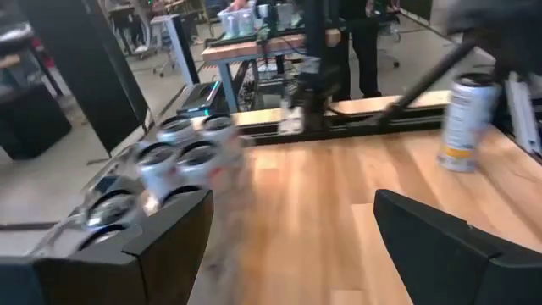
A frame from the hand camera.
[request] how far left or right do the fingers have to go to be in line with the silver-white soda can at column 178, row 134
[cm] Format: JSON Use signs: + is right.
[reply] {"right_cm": -14.8}
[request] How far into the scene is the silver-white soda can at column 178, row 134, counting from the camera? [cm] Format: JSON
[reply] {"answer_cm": 39.7}
